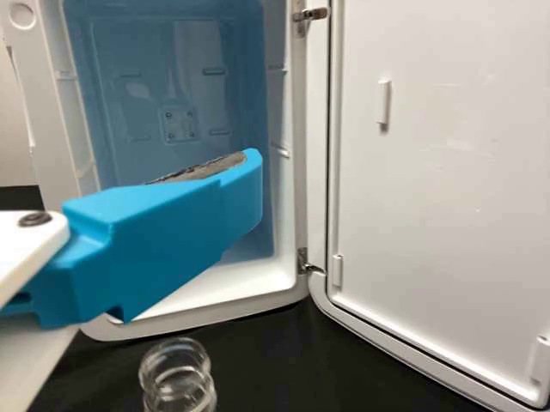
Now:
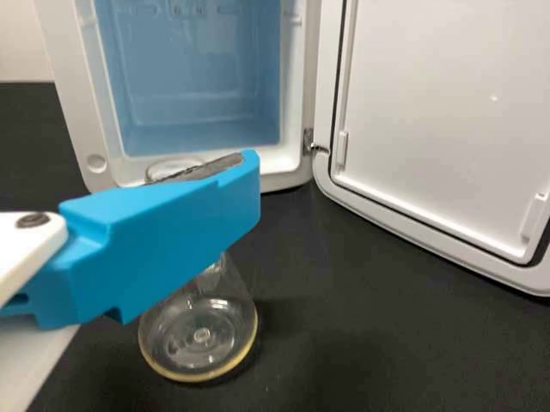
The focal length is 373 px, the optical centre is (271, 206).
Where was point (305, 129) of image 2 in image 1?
[299, 248]
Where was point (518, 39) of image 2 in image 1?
[497, 191]
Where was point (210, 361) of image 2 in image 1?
out of view
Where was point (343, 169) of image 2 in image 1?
[340, 290]
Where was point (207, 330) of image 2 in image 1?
out of view
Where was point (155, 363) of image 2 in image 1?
out of view
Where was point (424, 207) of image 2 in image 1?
[426, 336]
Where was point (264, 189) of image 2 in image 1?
[262, 309]
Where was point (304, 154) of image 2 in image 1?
[300, 273]
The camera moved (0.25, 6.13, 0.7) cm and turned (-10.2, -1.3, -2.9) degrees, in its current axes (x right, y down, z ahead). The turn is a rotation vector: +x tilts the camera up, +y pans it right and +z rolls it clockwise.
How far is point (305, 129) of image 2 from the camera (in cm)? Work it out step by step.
Match in image 1: (299, 248)
Lens distortion: small
Corrected for the turn = (299, 248) rotated by (10.2, 1.3, 2.9) degrees = (307, 183)
Disparity in y = 183 − 129 = 54 px
Pixels from centre = 183 − 206 = -23 px
Depth = (focal length × move down − pixels from centre × move ahead) / disparity = (373 × 6.13 − (-23) × 0.7) / 54 = (2286.49 − (-16.1)) / 54 = 2302.59 / 54 = 42.6 cm
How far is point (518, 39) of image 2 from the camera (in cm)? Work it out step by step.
Match in image 1: (497, 191)
Lens distortion: small
Corrected for the turn = (497, 191) rotated by (10.2, 1.3, 2.9) degrees = (516, 135)
Disparity in y = 135 − 39 = 96 px
Pixels from centre = 135 − 206 = -71 px
Depth = (focal length × move down − pixels from centre × move ahead) / disparity = (373 × 6.13 − (-71) × 0.7) / 96 = (2286.49 − (-49.7)) / 96 = 2336.19 / 96 = 24.3 cm
